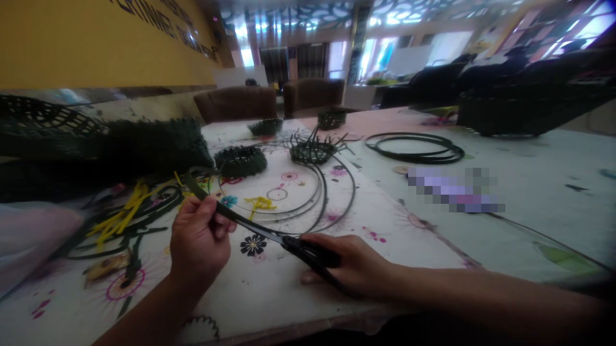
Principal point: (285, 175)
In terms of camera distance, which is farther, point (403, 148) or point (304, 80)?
point (304, 80)

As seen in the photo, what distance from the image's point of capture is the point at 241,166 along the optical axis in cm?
45.0

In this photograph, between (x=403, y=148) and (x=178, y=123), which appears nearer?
(x=178, y=123)

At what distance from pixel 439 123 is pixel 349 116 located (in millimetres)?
468

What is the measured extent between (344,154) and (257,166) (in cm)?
32.2

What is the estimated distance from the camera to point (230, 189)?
17.70 inches

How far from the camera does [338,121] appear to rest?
78.9 centimetres

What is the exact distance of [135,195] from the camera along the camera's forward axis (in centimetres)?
43.1

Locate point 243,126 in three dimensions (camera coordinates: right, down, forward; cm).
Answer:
(-27.9, -43.8, 100.5)

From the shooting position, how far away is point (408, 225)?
0.290 metres

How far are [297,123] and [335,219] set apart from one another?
0.897 meters

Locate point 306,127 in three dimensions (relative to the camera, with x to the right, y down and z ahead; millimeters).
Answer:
(135, -395, 912)

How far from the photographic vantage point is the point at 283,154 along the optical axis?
0.615 m

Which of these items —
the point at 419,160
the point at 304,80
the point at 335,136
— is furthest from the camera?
the point at 304,80

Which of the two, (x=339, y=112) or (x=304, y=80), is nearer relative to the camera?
(x=339, y=112)

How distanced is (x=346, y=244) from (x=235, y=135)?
89.5 cm

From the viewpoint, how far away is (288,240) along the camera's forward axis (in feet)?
0.677

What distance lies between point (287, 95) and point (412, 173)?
5.019 feet

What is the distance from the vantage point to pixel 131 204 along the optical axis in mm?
394

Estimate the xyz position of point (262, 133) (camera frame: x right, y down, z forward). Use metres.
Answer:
(-0.120, -0.310, 0.822)

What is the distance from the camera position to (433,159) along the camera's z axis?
491 millimetres

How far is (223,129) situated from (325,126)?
0.658 m

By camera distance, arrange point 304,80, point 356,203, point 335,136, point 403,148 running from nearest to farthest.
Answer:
point 356,203 < point 403,148 < point 335,136 < point 304,80
